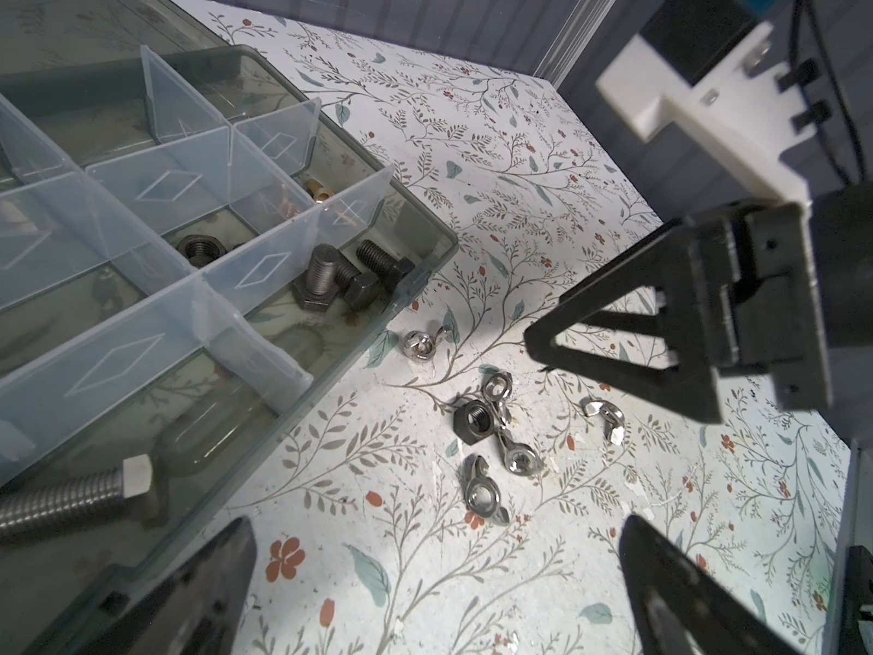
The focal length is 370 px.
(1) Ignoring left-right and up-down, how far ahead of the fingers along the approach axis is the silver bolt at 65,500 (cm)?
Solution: about 2.8 cm
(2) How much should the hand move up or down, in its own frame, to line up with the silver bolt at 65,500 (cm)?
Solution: down by 2.2 cm
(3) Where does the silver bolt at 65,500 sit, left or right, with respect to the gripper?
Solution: left
